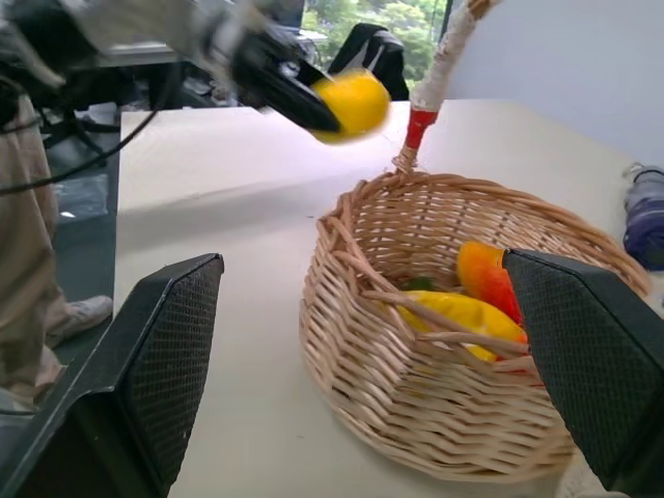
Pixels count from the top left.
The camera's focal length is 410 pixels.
In terms of distance from the camera, does point (627, 440) exceed point (485, 432)?
Options: Yes | No
-> No
Tell me whether point (400, 338) is closer to the camera than point (376, 452).
Options: No | Yes
-> Yes
Let me know the depth of point (632, 221).
Options: 13cm | 43cm | 80cm | 23cm
-> 43cm
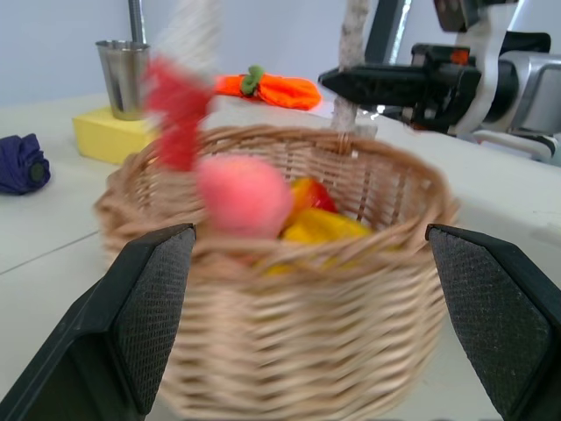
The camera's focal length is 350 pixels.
In terms of distance from the camera, does point (264, 133) exceed point (297, 388)?
Options: No | Yes
-> Yes
Tell me whether point (543, 275) is closer to the camera than point (219, 289).
Options: No | Yes
-> Yes
Let me know the depth of point (344, 77).
Options: 50cm | 24cm
-> 24cm
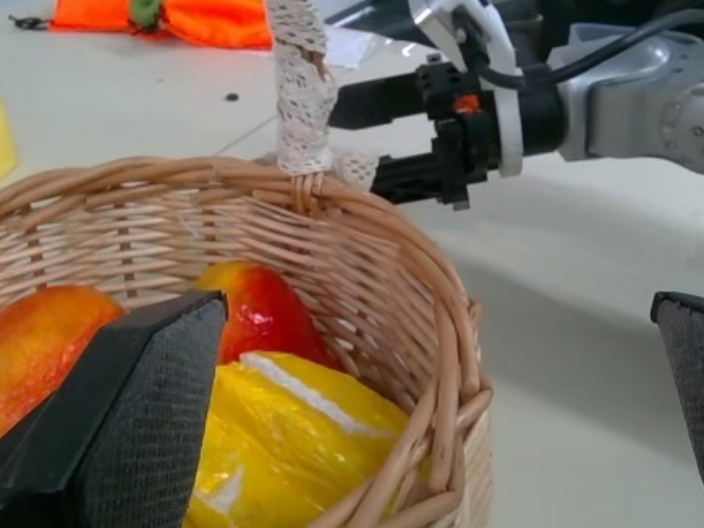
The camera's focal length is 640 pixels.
In terms of distance from the camera, does point (118, 276) exceed point (38, 361)?
Options: Yes | No
-> Yes
Tell me whether point (156, 21) is closer to the camera than point (303, 318).
Options: No | Yes
-> No
Let me know the depth of point (614, 60).
Options: 9cm | 13cm | 20cm | 30cm
-> 30cm
